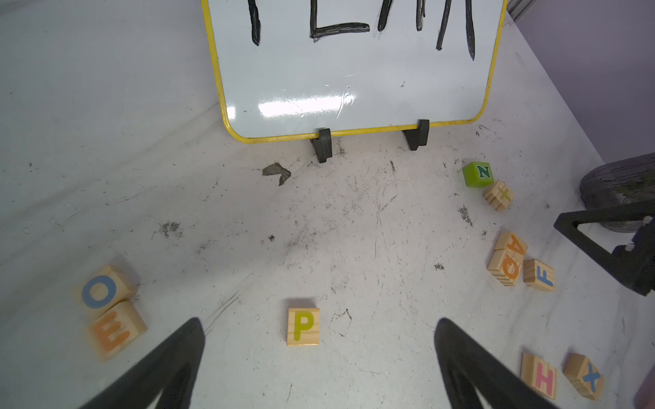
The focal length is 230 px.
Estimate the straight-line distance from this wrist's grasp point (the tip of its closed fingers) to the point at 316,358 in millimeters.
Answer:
155

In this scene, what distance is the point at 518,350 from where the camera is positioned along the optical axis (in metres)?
0.268

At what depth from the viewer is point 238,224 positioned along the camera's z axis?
244mm

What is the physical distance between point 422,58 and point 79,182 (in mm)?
390

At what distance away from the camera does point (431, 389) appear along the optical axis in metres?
0.234

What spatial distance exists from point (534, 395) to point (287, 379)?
20.4 centimetres

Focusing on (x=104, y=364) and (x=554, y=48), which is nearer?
(x=104, y=364)

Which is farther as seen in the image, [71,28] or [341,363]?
[71,28]

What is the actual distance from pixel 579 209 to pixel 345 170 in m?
0.392

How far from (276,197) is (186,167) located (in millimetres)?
101

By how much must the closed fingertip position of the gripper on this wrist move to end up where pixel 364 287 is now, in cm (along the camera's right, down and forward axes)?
(4.7, 3.8, 15.7)

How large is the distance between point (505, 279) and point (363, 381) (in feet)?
0.684

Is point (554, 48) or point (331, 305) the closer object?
point (331, 305)

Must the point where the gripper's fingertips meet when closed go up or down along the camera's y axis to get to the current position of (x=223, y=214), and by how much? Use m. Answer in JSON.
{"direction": "up", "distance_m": 0.037}

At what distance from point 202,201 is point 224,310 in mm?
106

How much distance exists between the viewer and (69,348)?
0.614 ft

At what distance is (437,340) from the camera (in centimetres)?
9.4

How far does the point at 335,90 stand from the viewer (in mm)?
262

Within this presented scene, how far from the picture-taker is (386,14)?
0.250 meters

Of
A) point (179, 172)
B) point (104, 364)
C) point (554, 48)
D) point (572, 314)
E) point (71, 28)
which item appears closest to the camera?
point (104, 364)

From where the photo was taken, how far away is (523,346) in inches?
10.68

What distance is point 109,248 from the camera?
8.38 inches

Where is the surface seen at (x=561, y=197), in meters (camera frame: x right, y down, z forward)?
(0.382, -0.007, 0.367)

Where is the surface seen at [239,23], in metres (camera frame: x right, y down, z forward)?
(-0.078, -0.157, 0.217)

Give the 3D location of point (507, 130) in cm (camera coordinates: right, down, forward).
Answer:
(31.4, -11.3, 38.9)

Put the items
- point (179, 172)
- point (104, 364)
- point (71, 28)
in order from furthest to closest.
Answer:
point (71, 28), point (179, 172), point (104, 364)

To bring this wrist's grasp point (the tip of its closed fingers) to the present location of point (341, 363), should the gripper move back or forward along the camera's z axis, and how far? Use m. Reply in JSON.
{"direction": "forward", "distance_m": 0.129}
